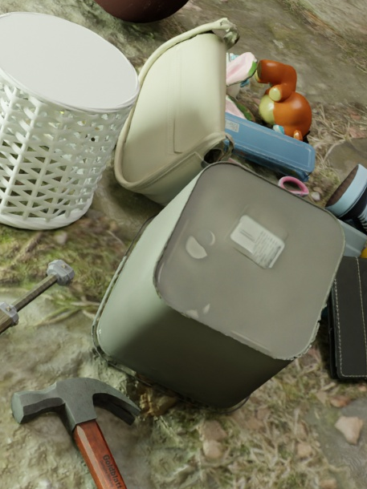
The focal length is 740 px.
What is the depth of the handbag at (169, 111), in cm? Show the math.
Edge pixels: (221, 18), (164, 205)
Actual size ≈ 26.9 cm
Size in the image = √((221 - 164)² + (205 - 18)²) = 195 px
Depth = focal length · actual size / size in the image = 740 · 26.9 / 195 = 102.1 cm
